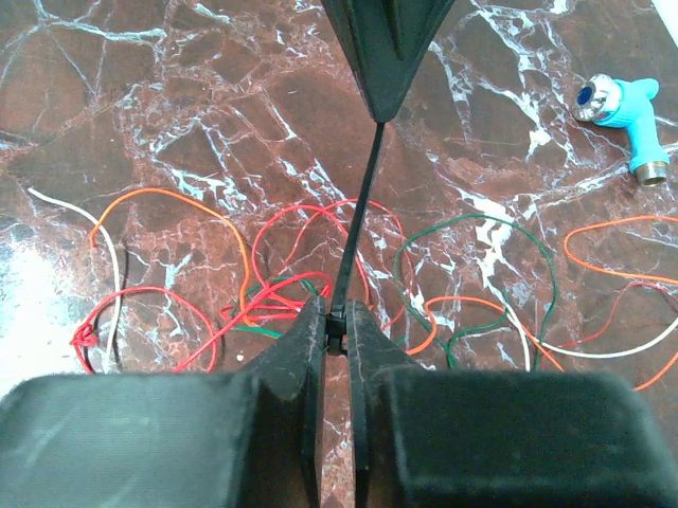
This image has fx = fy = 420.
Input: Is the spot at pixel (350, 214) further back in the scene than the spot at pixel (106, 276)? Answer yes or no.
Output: yes
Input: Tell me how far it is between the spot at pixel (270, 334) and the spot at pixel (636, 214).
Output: ~32.0 centimetres
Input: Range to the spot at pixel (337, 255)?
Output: ~28.3 centimetres
